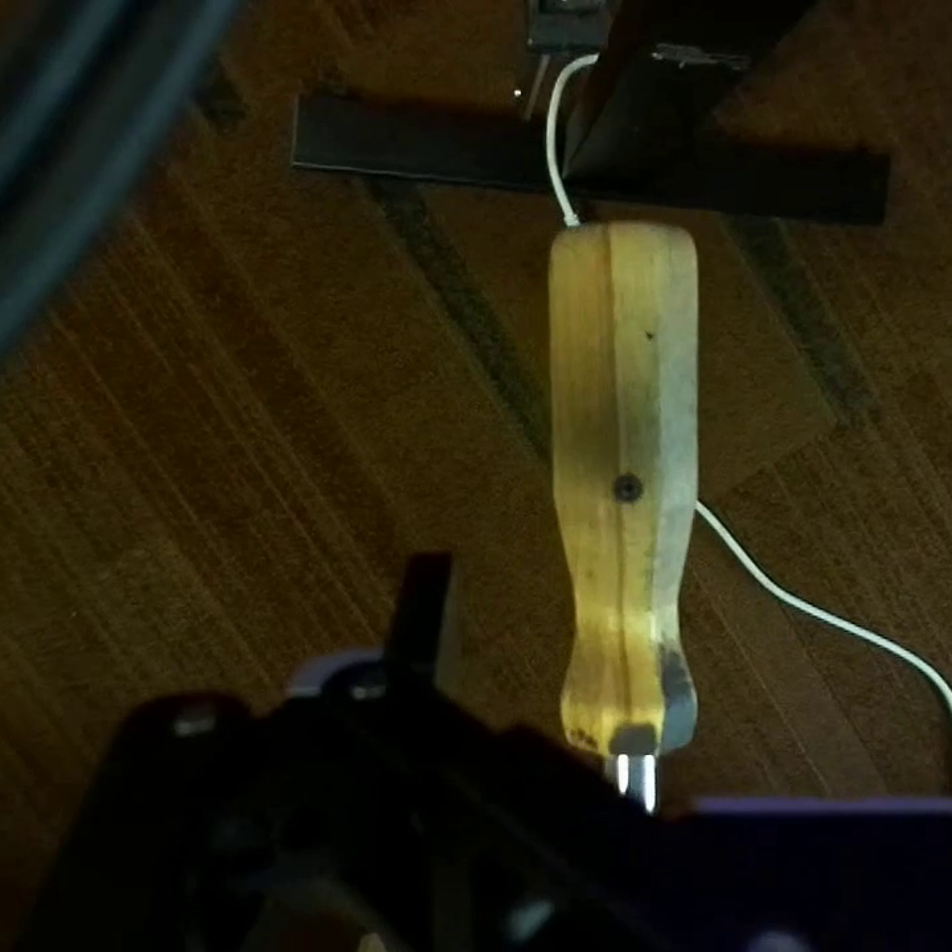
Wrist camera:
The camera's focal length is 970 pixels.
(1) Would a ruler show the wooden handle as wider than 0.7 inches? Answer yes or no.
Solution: Yes
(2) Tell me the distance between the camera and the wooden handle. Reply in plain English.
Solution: The z-distance from the camera to the wooden handle is 8.9 inches.
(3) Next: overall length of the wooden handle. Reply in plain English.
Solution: Measured along its longest side, the wooden handle is about 4.9 inches.
